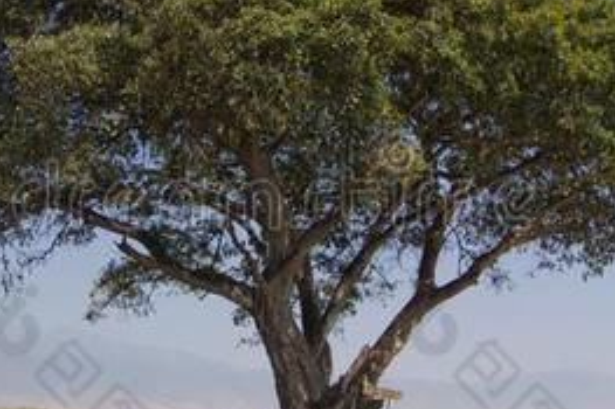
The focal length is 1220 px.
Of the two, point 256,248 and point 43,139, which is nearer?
point 43,139

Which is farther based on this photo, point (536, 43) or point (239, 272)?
point (239, 272)

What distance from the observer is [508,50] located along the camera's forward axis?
26.3 m

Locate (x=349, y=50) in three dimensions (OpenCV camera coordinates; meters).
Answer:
(0.80, -2.94, 23.18)

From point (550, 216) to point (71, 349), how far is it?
1341 centimetres

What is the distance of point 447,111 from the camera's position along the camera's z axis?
92.0 ft

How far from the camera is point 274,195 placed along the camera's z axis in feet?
89.7

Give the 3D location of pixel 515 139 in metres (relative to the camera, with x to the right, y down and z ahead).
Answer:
(4.82, -1.52, 28.32)

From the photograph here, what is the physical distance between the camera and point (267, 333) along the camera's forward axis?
2918 cm

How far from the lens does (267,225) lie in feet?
92.7

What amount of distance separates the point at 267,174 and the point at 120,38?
4876 mm

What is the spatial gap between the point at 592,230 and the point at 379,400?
8.31m

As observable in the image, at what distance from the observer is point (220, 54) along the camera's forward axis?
74.2ft

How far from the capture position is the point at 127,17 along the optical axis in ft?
84.5

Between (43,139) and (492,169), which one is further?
(492,169)

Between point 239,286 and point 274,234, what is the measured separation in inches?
68.3

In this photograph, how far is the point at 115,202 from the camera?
28057 mm

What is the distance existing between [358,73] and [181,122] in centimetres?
474

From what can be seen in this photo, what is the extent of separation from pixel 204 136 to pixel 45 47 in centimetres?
464

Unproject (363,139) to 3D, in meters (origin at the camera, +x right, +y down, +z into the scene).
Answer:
(1.15, -1.34, 24.99)

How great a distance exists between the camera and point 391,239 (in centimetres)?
3276
